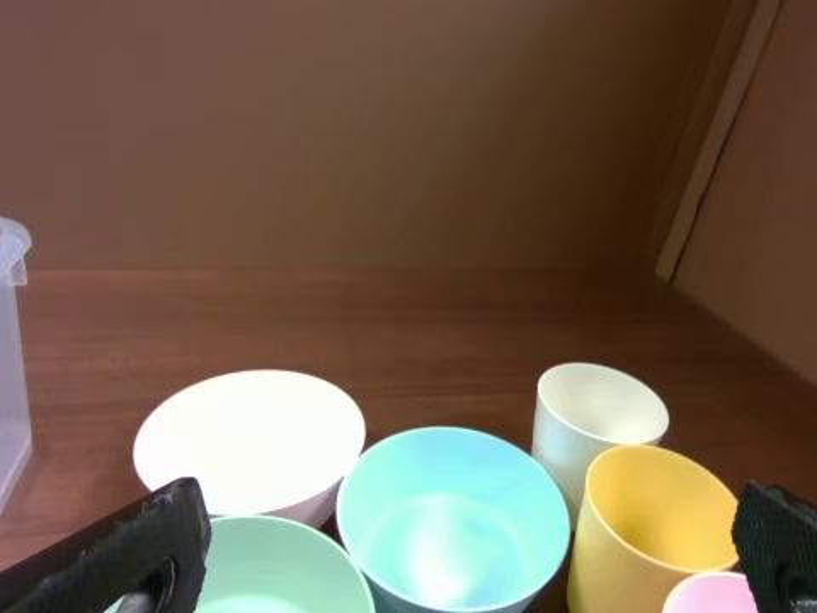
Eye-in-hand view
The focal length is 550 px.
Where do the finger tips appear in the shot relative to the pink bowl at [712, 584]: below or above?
In the shot, the finger tips are above the pink bowl at [712, 584].
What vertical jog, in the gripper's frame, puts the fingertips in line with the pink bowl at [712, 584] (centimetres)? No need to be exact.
The gripper's vertical error to the pink bowl at [712, 584], expressed in its own frame, is 12 centimetres down.
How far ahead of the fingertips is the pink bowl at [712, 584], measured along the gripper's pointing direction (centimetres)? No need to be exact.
8 centimetres from the fingertips.
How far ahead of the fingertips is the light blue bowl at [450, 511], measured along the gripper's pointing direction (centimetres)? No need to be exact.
18 centimetres from the fingertips.
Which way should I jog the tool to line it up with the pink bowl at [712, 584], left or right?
I'd say right.
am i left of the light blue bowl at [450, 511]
no
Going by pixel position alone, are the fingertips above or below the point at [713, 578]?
In the image, the fingertips are above the point at [713, 578].
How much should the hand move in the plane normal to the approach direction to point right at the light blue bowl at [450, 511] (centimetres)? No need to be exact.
The gripper should go 2 centimetres to the left and 18 centimetres down.
